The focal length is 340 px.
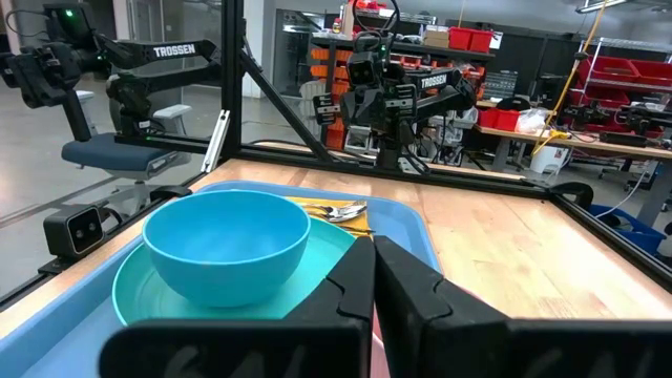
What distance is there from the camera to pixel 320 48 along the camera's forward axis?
8.829 feet

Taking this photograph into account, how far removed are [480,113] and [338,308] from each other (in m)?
2.51

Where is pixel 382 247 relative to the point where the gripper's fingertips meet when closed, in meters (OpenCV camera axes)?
(0.002, -0.003, -0.015)

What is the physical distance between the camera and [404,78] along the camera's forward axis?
2.192ft

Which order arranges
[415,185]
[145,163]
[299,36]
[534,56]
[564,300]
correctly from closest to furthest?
[564,300]
[415,185]
[145,163]
[534,56]
[299,36]

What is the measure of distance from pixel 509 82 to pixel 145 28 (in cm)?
532.8

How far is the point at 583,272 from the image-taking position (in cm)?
46.5

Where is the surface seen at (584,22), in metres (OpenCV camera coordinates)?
(3.288, -2.236, 4.449)

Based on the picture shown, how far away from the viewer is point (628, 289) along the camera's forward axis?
1.432ft

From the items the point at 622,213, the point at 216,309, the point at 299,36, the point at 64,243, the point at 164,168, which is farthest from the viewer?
the point at 299,36

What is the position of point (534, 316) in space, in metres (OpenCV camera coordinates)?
(0.216, 0.138, 0.366)

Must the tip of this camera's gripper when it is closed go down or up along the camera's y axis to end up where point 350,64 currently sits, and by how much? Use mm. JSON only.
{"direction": "up", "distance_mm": 236}

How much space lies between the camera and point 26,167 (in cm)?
256.7

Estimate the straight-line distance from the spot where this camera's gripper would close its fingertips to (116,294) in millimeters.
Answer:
266

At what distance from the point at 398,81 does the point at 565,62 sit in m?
4.96

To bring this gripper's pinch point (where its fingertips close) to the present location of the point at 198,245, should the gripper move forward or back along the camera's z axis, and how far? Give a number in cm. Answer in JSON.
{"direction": "forward", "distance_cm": 23.6}

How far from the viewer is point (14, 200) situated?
2072 millimetres

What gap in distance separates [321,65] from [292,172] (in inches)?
86.45

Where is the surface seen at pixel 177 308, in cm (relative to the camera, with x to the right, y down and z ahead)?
(-14.8, 10.9, 31.0)

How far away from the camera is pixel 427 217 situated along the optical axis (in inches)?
23.01

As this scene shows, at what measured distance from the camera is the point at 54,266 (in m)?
0.35

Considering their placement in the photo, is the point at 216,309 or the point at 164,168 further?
the point at 164,168

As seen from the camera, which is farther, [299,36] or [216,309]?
[299,36]

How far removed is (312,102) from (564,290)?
48.2 centimetres

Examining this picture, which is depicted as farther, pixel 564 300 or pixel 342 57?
pixel 342 57

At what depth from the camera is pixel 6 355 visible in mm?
234

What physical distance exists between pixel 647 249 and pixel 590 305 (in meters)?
2.69
